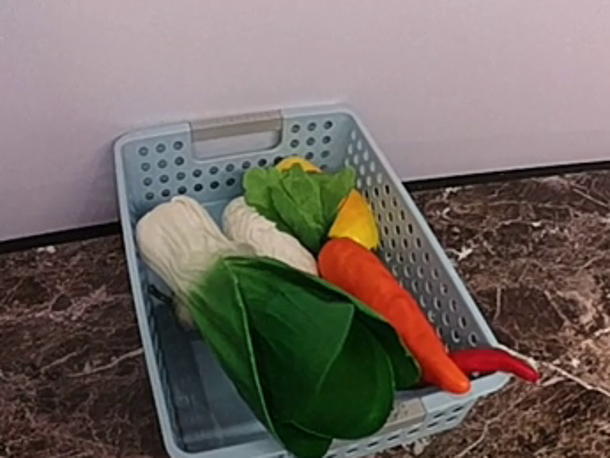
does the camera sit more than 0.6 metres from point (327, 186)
Nope.
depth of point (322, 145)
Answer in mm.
Around 544 millimetres.
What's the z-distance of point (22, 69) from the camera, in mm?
Around 425 millimetres.
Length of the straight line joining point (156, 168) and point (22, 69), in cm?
Around 14.2 centimetres.
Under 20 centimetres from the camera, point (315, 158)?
Nope.
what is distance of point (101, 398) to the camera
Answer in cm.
Around 40.6 centimetres.
